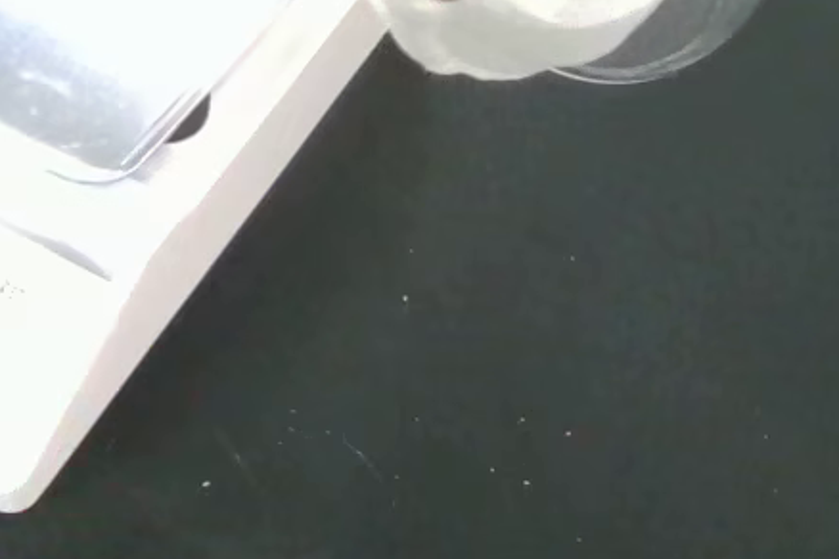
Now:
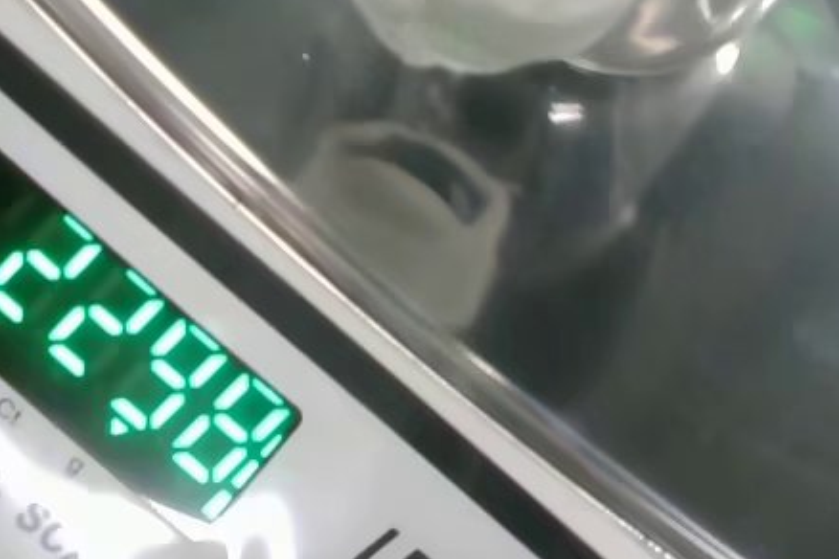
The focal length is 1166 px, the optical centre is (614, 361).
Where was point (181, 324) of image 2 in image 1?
out of view
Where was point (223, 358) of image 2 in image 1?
out of view
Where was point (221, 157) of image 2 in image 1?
out of view
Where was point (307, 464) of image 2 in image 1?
out of view
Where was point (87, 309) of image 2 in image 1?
out of view
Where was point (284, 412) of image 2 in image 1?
out of view
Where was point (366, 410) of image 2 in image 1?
out of view
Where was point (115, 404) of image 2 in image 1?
out of view
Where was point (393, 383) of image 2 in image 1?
out of view
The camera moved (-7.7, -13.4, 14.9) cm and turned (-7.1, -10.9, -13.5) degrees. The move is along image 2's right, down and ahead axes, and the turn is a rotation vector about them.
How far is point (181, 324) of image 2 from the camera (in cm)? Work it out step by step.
Same point in image 1: out of view, so can't triangulate
Depth ≈ 16.6 cm
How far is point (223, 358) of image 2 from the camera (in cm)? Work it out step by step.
Same point in image 1: out of view, so can't triangulate
Depth ≈ 16.6 cm
